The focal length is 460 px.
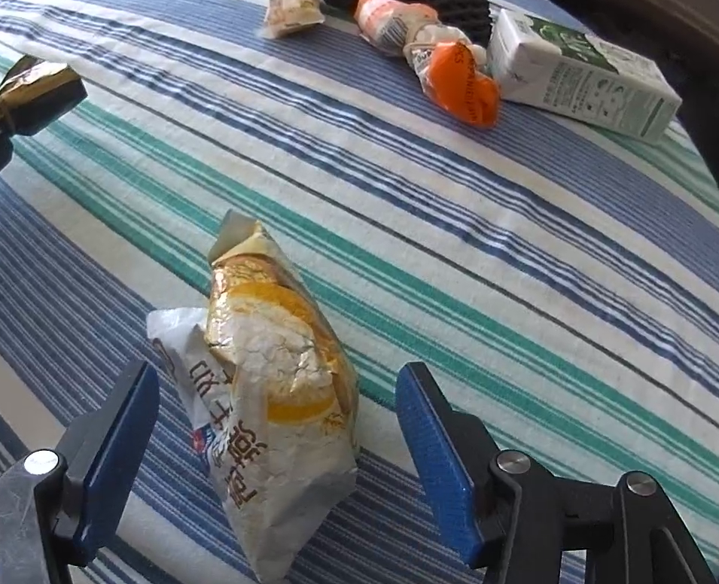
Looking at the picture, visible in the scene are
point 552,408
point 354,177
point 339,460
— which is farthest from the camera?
point 354,177

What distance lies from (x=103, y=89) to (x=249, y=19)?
0.348 ft

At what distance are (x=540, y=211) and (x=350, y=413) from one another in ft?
0.46

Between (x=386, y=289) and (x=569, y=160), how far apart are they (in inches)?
5.24

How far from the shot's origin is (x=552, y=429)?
0.15m

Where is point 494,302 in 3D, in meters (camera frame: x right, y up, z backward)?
(0.052, -0.005, -0.172)

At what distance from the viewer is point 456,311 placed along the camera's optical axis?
0.17m

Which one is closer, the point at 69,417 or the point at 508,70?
the point at 69,417

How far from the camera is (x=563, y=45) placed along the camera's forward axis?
0.21m

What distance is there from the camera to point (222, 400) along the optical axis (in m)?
0.11

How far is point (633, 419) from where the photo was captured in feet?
0.51

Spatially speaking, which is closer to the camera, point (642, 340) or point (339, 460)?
point (339, 460)

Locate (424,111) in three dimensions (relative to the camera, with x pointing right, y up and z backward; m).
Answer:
(0.035, 0.090, -0.222)

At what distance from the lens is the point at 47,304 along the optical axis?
0.14 metres

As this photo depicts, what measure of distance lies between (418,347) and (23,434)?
0.14 meters

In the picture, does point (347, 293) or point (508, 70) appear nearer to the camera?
point (347, 293)

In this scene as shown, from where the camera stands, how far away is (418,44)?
209mm

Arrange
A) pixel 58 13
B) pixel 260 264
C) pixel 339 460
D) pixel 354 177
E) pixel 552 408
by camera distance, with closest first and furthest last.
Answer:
1. pixel 339 460
2. pixel 260 264
3. pixel 552 408
4. pixel 354 177
5. pixel 58 13

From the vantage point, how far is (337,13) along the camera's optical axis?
0.27 meters

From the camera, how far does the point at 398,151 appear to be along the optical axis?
0.672ft

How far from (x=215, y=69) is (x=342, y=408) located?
0.20m

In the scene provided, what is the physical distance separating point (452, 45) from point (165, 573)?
0.23m

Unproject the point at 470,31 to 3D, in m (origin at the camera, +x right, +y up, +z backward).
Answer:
(0.074, 0.152, -0.243)
